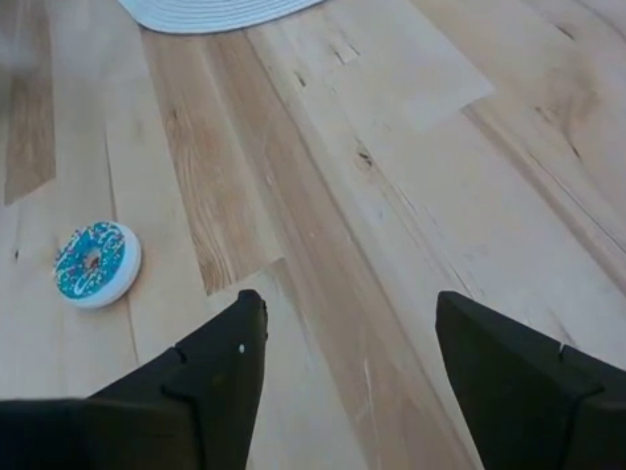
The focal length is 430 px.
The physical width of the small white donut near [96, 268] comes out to 47 mm.
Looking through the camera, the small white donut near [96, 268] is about 225 mm away.
